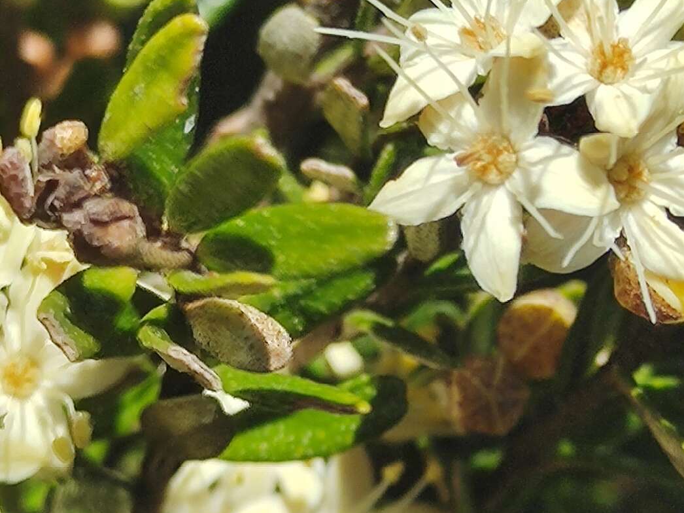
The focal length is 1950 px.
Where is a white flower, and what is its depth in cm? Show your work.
Location: (492, 175)
Endpoints: (473, 274), (529, 60)
Apparent size = √((529 - 473)² + (274 - 60)²) = 221 px
Actual size ≈ 1.2 cm
Distance from the camera = focal length × actual size / apparent size = 1950 × 1.2 / 221 = 10.6 cm
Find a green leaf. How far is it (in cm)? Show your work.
Location: (299, 239)
Endpoints: (199, 247), (397, 233)
Apparent size = √((397 - 199)² + (247 - 233)²) = 198 px
Actual size ≈ 1.1 cm
Distance from the camera = focal length × actual size / apparent size = 1950 × 1.1 / 198 = 10.8 cm
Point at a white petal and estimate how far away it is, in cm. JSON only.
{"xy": [493, 239], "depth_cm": 10.7}
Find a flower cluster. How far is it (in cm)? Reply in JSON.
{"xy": [579, 109], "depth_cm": 11.0}
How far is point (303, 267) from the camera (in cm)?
10.5
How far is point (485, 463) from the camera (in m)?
0.139
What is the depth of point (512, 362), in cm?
12.4
